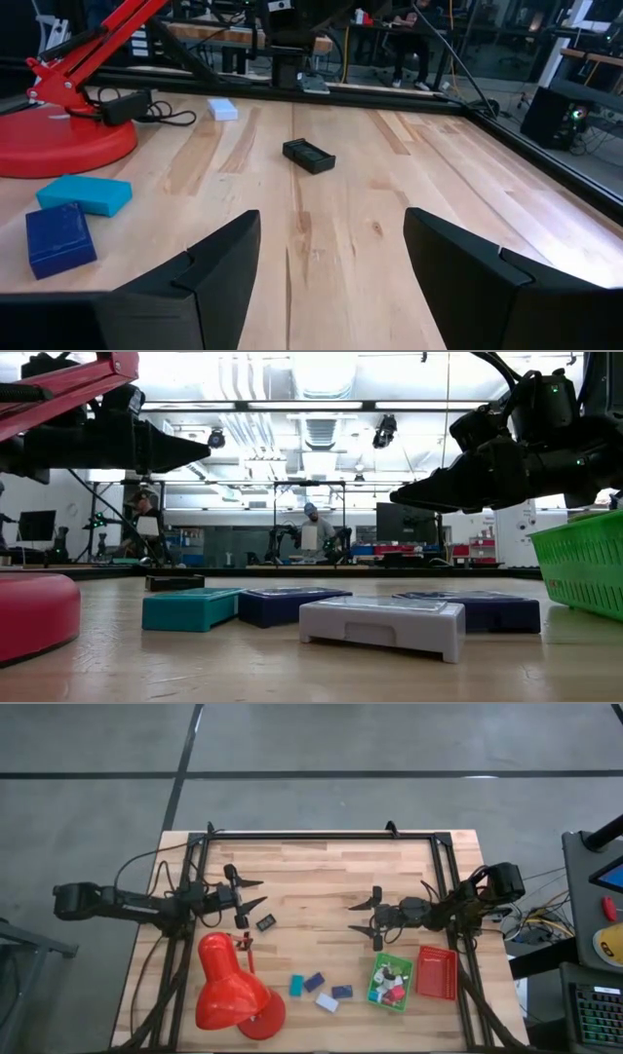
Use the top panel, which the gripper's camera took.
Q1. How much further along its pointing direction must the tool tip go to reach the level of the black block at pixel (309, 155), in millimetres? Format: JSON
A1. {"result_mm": 271}

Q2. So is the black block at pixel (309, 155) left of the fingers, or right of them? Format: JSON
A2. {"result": "left"}

